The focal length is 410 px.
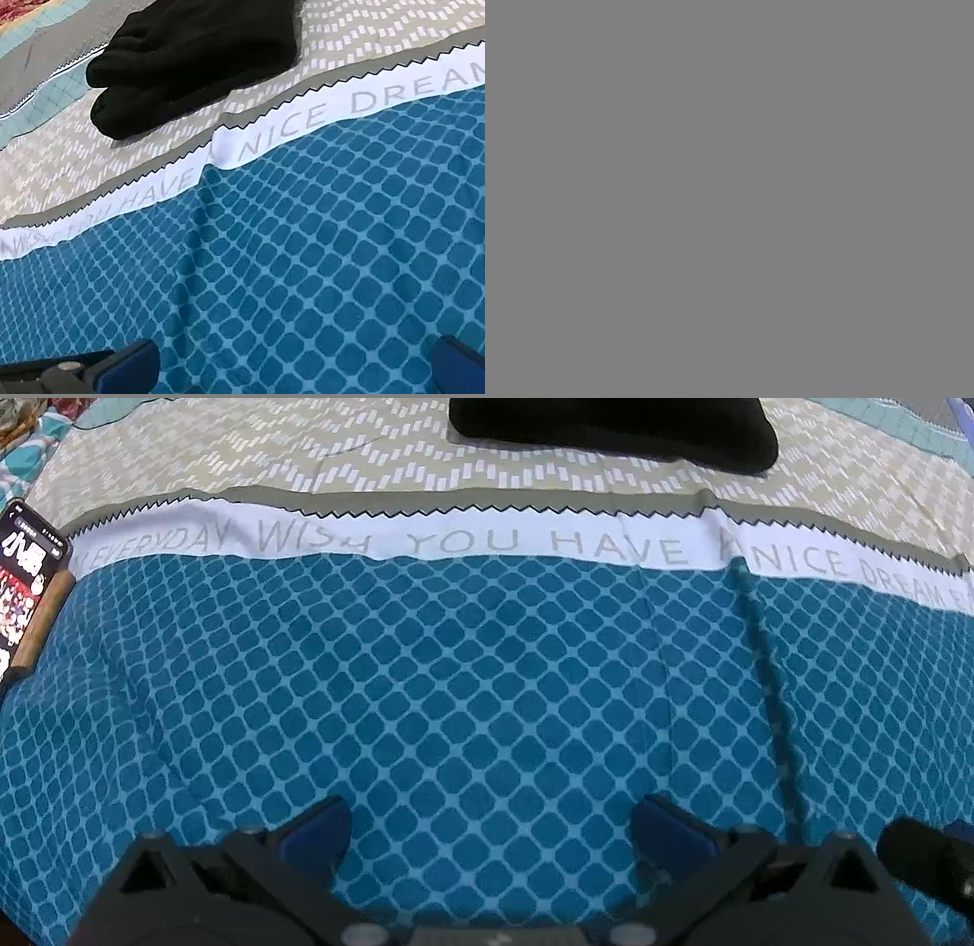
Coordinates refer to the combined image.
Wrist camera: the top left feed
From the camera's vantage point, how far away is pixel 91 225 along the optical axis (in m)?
0.289

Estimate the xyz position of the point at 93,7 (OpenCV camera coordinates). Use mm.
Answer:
(-289, -360, 702)

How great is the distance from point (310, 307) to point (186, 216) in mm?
103

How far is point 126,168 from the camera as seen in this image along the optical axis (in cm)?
31.9

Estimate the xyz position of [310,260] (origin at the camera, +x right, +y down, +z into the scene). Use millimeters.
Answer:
(26, 25, 161)

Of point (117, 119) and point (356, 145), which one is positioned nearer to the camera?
point (356, 145)

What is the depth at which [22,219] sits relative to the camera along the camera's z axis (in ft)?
1.226

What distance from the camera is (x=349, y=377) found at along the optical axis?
0.124 metres

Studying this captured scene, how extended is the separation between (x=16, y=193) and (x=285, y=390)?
1.388 ft

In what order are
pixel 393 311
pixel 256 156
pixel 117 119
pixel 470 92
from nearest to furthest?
pixel 393 311 < pixel 470 92 < pixel 256 156 < pixel 117 119

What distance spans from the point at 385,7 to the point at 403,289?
248mm

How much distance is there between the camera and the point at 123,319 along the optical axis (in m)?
0.196

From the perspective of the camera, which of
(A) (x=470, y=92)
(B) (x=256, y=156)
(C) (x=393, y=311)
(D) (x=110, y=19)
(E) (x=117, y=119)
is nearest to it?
(C) (x=393, y=311)

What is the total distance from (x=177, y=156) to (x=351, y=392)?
0.664ft

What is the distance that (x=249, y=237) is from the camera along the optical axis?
188 mm

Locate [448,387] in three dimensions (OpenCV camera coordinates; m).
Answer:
(0.056, 0.052, 0.097)

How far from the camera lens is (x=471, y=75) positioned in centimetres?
19.0

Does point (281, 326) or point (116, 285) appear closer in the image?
point (281, 326)

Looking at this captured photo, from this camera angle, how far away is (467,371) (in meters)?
0.087

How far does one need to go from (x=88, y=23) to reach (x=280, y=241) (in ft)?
2.220

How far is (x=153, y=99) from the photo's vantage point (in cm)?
32.2

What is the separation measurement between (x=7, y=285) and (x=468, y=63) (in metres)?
0.365

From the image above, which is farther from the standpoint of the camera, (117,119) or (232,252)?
(117,119)
